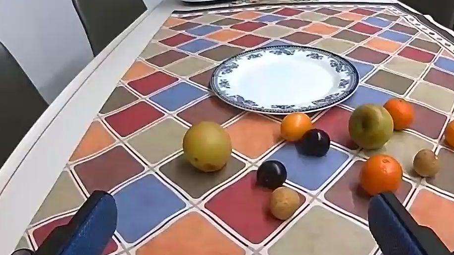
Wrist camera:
Reading the objects left to right like words in a sentence, does the yellow pear at pixel (206, 146) come after or before the green pear at pixel (370, 126)?
Answer:
before
If the yellow pear at pixel (206, 146) and the green pear at pixel (370, 126) swapped places, which one would move leftward in the picture, the green pear at pixel (370, 126) or the yellow pear at pixel (206, 146)?
Answer:
the green pear
